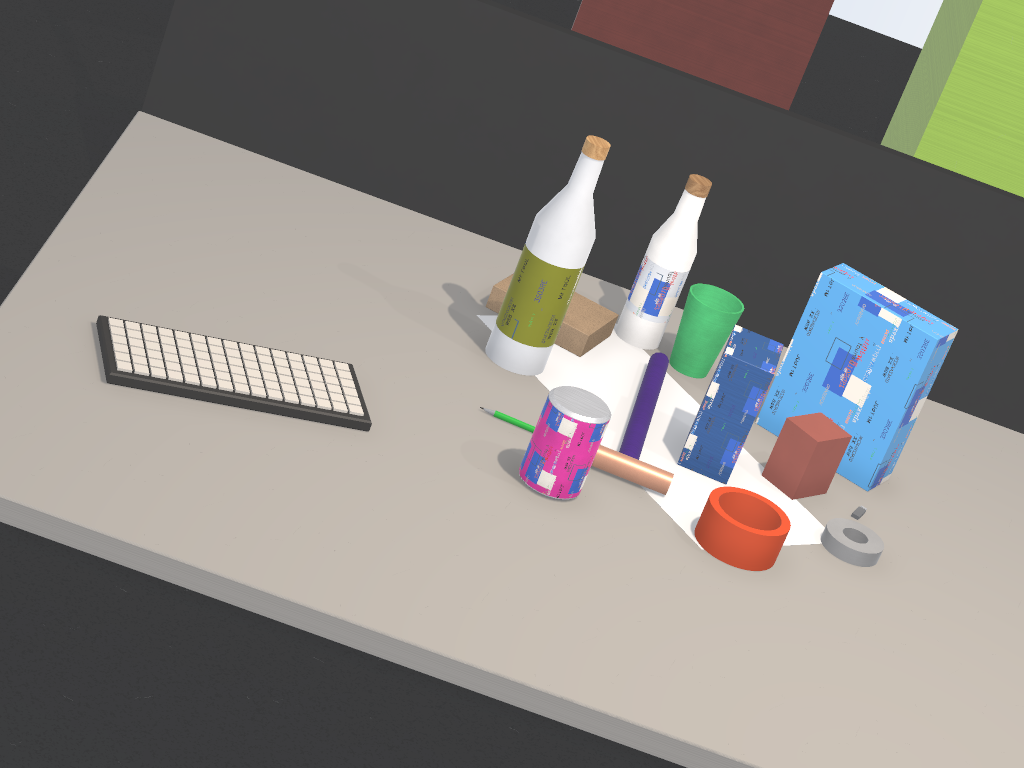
Question: Say the depth of the block at 806,455.
[1] 3.2 m
[2] 1.7 m
Answer: [1] 3.2 m

Question: Estimate, in the real 3D scene, the distance from the bottle at 548,270 to the cup at 704,329.
[1] 0.4 m
[2] 0.3 m
Answer: [2] 0.3 m

Question: Where along the depth axis is pixel 711,328, counting from the camera?
[1] 1.6 m
[2] 0.8 m
[3] 3.4 m
Answer: [3] 3.4 m

Question: What's the camera depth reading for the cup at 704,329?
[1] 3.4 m
[2] 6.7 m
[3] 13.3 m
Answer: [1] 3.4 m

Question: Work out how far the block at 806,455 is from pixel 627,344.
[1] 0.7 m
[2] 0.3 m
[3] 1.4 m
Answer: [2] 0.3 m

Question: Find the distance between pixel 258,346 and pixel 817,474.
[1] 2.4 m
[2] 0.4 m
[3] 0.7 m
[4] 1.3 m
Answer: [3] 0.7 m

Question: how far apart pixel 805,431 and pixel 718,422
No need to be exact.
Answer: 0.1 m

